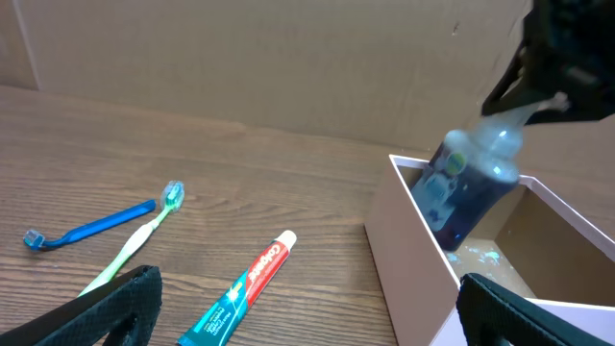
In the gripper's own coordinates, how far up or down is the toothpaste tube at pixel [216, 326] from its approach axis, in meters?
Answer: Down 0.139 meters
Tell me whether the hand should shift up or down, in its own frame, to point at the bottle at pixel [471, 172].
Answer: Down
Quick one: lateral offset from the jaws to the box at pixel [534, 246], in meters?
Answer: Right 0.254 meters
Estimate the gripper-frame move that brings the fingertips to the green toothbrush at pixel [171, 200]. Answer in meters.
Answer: Left 0.153 meters, down 0.107 meters and forward 0.228 meters
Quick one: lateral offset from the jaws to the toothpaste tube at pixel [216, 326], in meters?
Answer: Left 0.071 meters
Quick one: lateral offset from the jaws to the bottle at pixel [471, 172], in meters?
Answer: Right 0.141 meters
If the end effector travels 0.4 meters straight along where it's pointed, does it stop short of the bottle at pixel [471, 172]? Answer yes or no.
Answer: No
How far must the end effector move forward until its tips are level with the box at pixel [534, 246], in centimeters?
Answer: 20.6 centimeters
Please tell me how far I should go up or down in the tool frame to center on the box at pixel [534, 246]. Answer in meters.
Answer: Down 0.153 meters
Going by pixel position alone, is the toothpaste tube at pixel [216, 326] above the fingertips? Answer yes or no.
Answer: No
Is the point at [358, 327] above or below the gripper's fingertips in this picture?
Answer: Below
